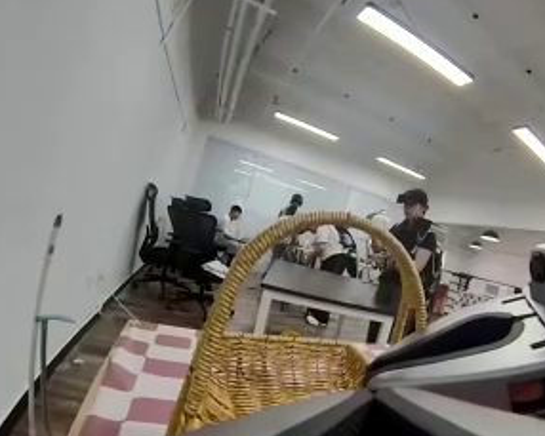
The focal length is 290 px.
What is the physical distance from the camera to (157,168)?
3.232 metres

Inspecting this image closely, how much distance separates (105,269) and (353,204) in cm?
443.9

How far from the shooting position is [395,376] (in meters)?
0.120

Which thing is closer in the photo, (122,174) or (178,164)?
(122,174)

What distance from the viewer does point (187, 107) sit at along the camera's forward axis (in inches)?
148.23

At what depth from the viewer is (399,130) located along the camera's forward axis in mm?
5465

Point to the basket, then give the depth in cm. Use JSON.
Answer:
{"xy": [275, 370], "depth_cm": 24.8}

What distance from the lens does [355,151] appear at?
217.51 inches

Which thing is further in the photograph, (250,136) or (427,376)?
(250,136)

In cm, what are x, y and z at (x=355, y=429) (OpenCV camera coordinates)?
(2.3, 7.0, 7.7)

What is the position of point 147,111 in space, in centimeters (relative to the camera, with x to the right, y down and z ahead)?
(-100.6, -83.3, 227.9)

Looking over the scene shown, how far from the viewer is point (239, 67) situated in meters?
3.287

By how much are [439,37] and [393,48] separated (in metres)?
0.646

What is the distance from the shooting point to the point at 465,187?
474.0cm

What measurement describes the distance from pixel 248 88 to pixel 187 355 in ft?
17.631

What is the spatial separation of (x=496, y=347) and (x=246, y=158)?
5526mm

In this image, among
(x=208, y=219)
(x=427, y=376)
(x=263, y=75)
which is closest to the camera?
(x=427, y=376)

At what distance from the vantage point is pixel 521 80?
8.143 feet
